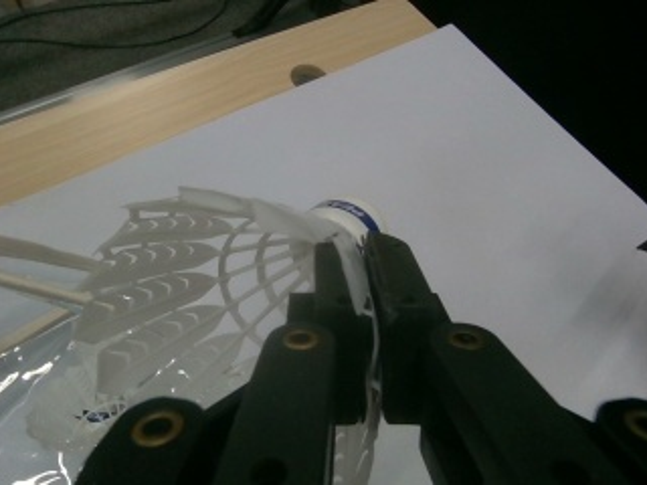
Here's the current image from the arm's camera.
Looking through the camera, the point at x=639, y=130 is about six hundred forty-six millimetres away.
Measured from the camera, the point at x=532, y=51 is six hundred seventy-one millimetres away.
Of the two, the point at x=91, y=98 and the point at x=364, y=33, the one nearest the camera is the point at x=91, y=98.
The scene depth at the point at x=312, y=393 is sixty millimetres.
From the look of it, the point at x=316, y=110 is four hundred ninety-eight millimetres from the camera.
